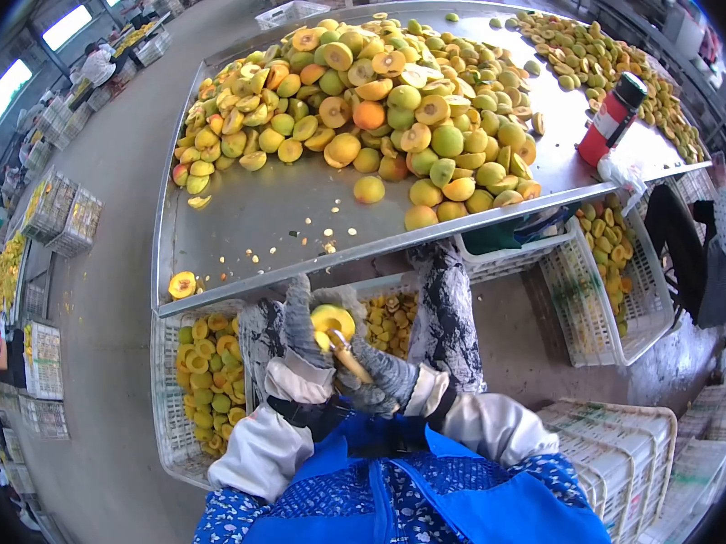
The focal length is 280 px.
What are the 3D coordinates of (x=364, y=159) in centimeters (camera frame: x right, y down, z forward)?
(0.3, -22.1, 52.0)

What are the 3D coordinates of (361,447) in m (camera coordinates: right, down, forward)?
(-0.001, 0.240, 0.327)

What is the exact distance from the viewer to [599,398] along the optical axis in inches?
26.81

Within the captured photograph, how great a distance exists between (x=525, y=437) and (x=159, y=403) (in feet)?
2.795

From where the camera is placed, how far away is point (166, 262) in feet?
1.659

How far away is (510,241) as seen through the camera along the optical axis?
0.580m

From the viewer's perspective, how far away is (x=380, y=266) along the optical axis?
2.912 ft

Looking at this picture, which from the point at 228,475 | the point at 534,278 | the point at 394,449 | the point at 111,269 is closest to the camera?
the point at 228,475

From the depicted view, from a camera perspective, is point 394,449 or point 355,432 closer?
point 394,449

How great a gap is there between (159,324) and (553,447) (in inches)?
36.82

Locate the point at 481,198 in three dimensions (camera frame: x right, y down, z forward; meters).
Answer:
(0.215, -0.131, 0.461)

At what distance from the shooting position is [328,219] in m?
0.510

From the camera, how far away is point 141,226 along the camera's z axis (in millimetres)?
1072

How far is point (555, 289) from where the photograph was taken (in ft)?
2.488

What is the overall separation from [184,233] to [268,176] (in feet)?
0.792

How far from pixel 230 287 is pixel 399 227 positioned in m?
0.313

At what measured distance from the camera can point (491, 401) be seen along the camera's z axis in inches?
13.14

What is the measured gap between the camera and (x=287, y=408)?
0.298 m

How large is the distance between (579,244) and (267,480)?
834 millimetres

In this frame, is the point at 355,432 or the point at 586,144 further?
the point at 586,144

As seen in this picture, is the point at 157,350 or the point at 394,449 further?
the point at 157,350

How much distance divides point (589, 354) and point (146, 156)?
2131 mm

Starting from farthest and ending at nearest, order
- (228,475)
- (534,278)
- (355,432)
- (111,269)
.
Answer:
(111,269) → (534,278) → (355,432) → (228,475)
